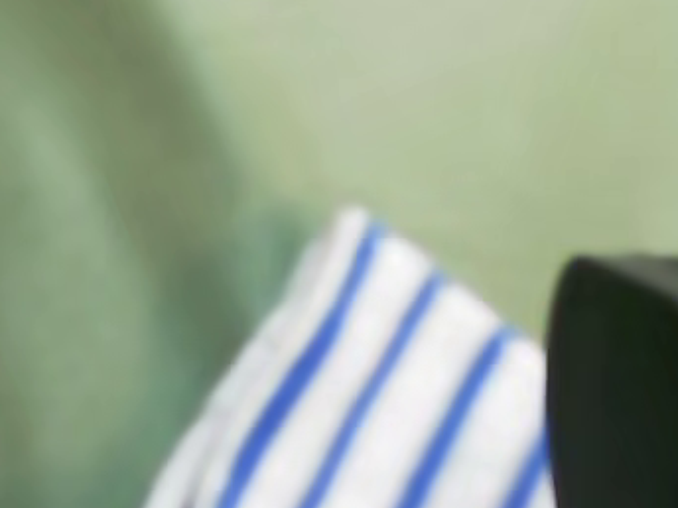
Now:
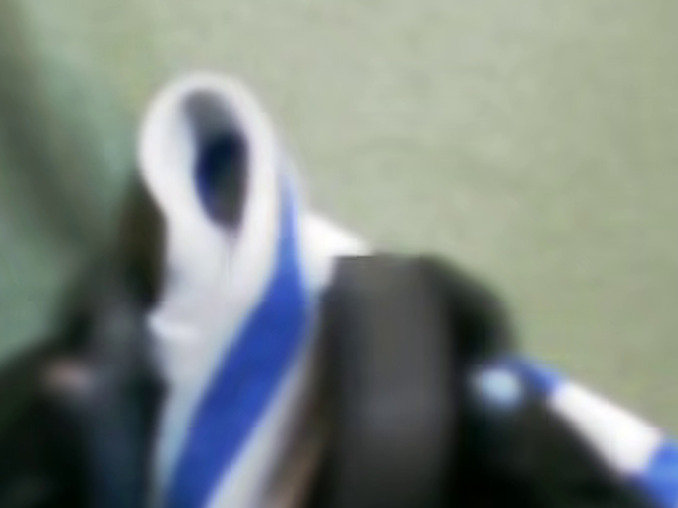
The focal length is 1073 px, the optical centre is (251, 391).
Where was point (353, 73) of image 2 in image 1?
[406, 186]
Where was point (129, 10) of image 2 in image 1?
[286, 135]
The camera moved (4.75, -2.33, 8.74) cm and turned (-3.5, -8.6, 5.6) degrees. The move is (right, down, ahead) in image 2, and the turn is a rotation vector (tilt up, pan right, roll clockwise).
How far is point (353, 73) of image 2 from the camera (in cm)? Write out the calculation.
In image 1: (406, 186)
Lens distortion: small
Corrected for the turn = (406, 186) rotated by (3.5, 8.6, -5.6) degrees = (553, 86)
Shift in x = 553 − 353 = 200 px
Pixels from centre = 553 − 251 = 302 px
Depth = (focal length × move right − pixels from centre × move ahead) / shift = (1073 × 4.75 − 302 × 8.74) / 200 = (5096.75 − 2639.48) / 200 = 2457.27 / 200 = 12.3 cm
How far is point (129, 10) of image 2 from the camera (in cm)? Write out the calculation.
In image 1: (286, 135)
Lens distortion: small
Corrected for the turn = (286, 135) rotated by (3.5, 8.6, -5.6) degrees = (422, 50)
Shift in x = 422 − 129 = 293 px
Pixels from centre = 422 − 251 = 171 px
Depth = (focal length × move right − pixels from centre × move ahead) / shift = (1073 × 4.75 − 171 × 8.74) / 293 = (5096.75 − 1494.54) / 293 = 3602.21 / 293 = 12.3 cm
